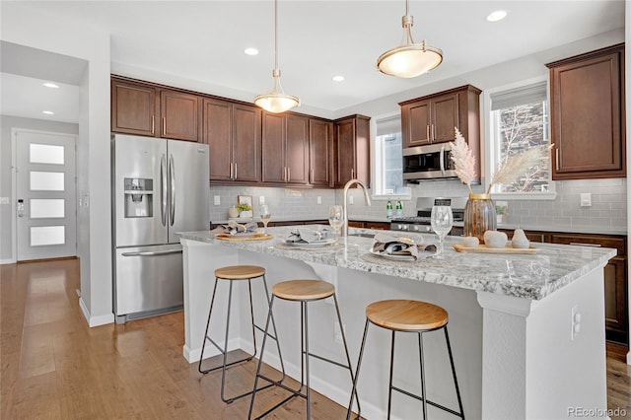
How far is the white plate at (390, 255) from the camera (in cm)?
126.0
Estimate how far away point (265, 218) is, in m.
2.39
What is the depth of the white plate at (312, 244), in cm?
171.5
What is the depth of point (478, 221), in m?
1.68
